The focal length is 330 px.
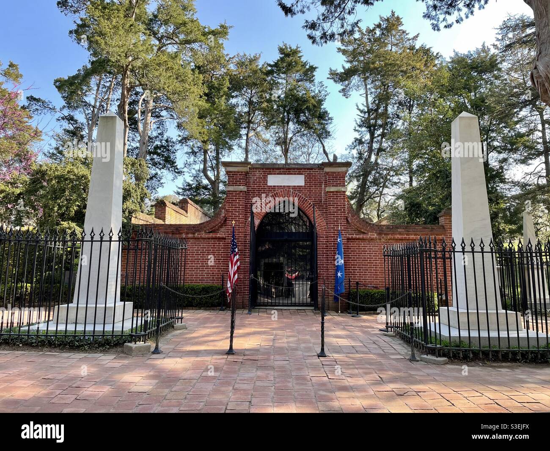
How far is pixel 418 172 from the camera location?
18188 millimetres

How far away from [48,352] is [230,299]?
6.01m

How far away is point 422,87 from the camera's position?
18.8 m

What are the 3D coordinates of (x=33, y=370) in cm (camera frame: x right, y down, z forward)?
(-319, 191, 433)

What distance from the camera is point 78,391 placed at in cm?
364

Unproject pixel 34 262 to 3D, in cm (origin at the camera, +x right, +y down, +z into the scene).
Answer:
(-388, 60, 530)

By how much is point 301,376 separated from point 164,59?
16479 millimetres

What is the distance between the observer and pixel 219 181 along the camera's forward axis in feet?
83.3

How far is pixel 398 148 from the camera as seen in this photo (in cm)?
1977

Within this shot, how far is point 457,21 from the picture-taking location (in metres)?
6.94

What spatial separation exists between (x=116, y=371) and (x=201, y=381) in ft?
4.11

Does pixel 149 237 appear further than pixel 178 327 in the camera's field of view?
No

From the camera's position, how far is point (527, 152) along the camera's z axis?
1540 cm

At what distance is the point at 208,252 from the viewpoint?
37.4 feet

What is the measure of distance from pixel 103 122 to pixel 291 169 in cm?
628

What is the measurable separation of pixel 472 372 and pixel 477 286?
6.07ft

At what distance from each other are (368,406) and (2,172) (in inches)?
764

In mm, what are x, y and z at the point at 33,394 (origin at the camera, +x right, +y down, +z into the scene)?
(-2599, 1814, 3531)

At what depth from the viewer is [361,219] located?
37.3 feet
